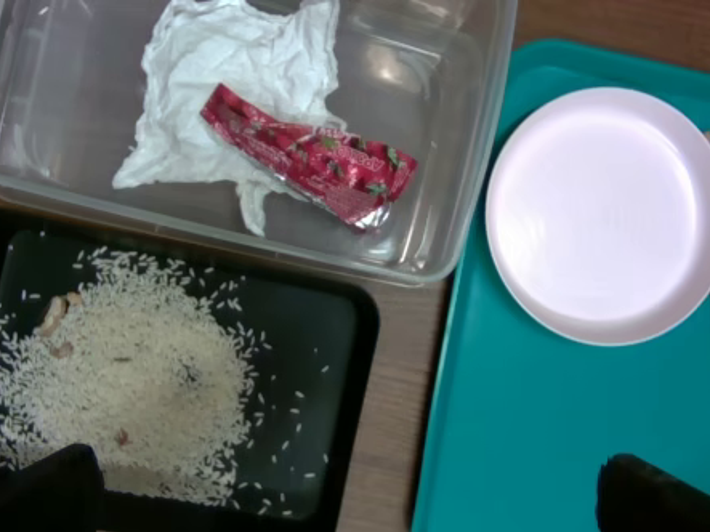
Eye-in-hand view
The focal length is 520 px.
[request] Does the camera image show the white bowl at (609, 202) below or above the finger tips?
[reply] above
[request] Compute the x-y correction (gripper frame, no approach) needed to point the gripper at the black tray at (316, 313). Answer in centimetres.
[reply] 2.6cm left, 10.8cm down
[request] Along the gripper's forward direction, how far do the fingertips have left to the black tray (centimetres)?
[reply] 25.9cm
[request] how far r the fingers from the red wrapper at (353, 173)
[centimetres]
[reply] 26.6cm
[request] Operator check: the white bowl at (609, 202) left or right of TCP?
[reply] right
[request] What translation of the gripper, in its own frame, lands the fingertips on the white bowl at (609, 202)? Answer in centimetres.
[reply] 19.4cm right, 4.0cm down, 31.0cm forward
